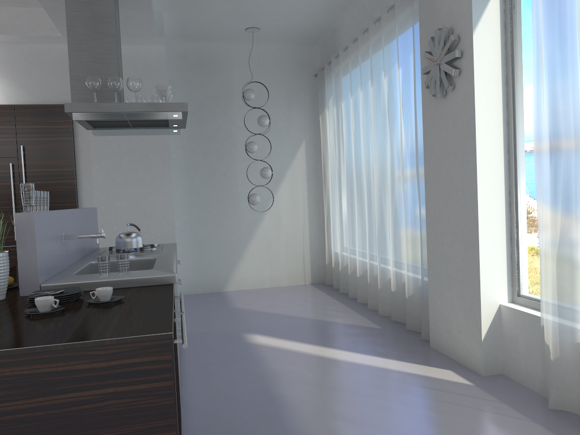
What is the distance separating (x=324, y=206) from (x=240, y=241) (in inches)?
51.4

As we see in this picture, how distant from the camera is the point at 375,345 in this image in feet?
14.3

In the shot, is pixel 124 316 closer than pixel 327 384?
Yes

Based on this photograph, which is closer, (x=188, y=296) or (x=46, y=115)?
(x=46, y=115)

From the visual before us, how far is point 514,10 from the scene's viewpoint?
340cm

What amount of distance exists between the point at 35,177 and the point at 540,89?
5.21m

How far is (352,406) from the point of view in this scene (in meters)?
3.12

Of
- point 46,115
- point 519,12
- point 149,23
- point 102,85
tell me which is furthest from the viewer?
point 46,115

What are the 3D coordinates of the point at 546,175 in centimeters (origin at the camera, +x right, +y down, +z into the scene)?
(149, -24, 291)

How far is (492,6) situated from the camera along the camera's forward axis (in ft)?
11.3

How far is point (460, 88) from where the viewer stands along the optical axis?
360 cm

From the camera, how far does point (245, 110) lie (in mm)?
7187

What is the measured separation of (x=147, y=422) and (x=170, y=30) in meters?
5.67

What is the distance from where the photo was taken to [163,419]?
1811mm

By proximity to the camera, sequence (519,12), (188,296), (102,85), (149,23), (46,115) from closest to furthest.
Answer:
(519,12) → (102,85) → (149,23) → (46,115) → (188,296)

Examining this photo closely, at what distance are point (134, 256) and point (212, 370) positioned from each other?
107cm

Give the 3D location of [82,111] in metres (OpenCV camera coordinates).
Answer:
(-1.57, -0.80, 3.81)

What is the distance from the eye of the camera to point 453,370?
3.66 meters

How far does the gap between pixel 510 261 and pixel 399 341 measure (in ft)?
4.33

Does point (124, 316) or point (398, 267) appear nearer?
point (124, 316)

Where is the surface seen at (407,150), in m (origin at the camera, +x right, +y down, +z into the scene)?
(1.07, -0.61, 4.59)

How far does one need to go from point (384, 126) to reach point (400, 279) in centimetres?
157

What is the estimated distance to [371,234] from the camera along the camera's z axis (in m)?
5.58
